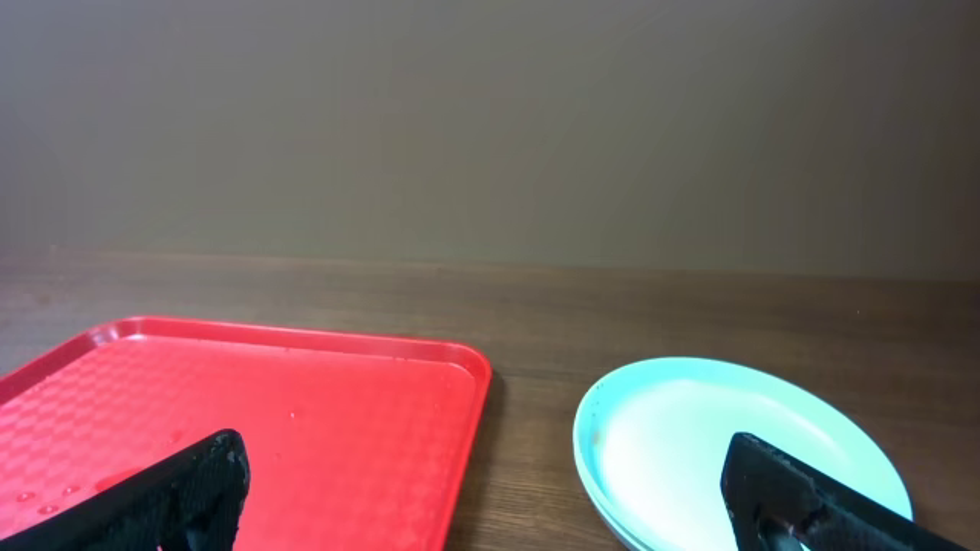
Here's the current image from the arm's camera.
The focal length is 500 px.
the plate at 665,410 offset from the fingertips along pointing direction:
226 millimetres
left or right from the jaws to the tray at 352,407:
Left
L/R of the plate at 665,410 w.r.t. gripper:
Right
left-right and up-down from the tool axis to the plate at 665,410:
Right 134 millimetres, down 178 millimetres
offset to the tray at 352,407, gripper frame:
Left 106 millimetres, down 188 millimetres, forward 240 millimetres
